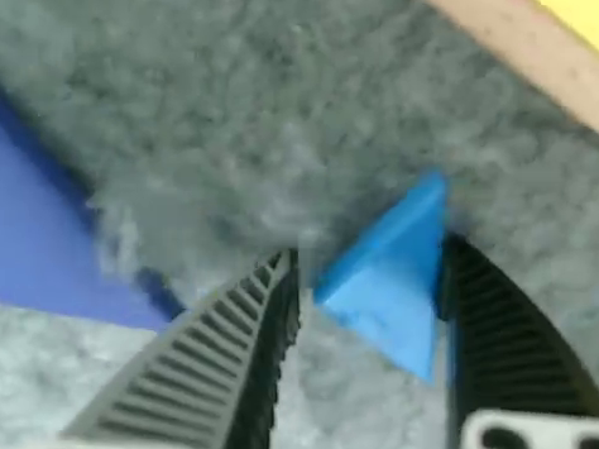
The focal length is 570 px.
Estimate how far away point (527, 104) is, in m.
0.10
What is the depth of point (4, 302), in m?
0.11
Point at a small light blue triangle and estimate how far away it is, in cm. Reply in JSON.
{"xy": [391, 282], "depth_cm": 10.9}
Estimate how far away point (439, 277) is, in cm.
11.3
